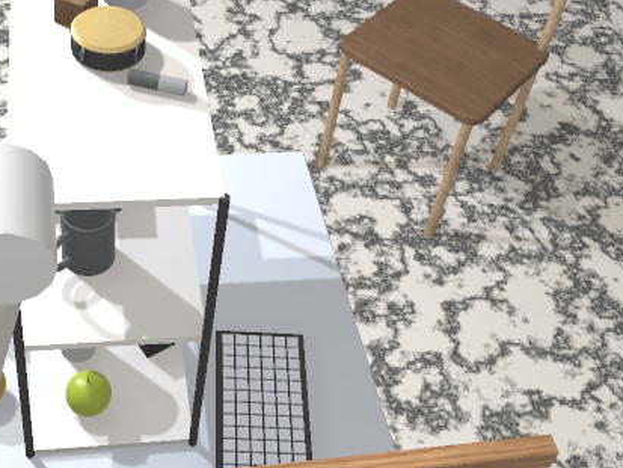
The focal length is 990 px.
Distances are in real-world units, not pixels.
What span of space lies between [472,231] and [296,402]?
1.575 meters

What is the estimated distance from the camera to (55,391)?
136.0cm

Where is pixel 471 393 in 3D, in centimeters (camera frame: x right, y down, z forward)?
(39.1, 39.1, 252.2)

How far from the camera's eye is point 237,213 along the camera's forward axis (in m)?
1.644

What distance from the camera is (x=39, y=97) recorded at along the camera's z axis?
3.435 ft

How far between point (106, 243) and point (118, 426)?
302 millimetres

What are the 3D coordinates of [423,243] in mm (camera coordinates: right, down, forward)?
(311, 26, 2826)

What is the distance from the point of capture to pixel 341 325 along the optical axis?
152.8 centimetres

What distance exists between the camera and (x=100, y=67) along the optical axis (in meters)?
1.079

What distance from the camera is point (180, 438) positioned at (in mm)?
1346

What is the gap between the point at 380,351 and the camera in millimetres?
2561

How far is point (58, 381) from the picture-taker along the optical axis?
1.371 meters

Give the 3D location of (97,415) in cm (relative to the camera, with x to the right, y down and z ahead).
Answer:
(-29.2, 24.8, 134.7)

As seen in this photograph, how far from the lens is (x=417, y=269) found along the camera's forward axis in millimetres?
2760
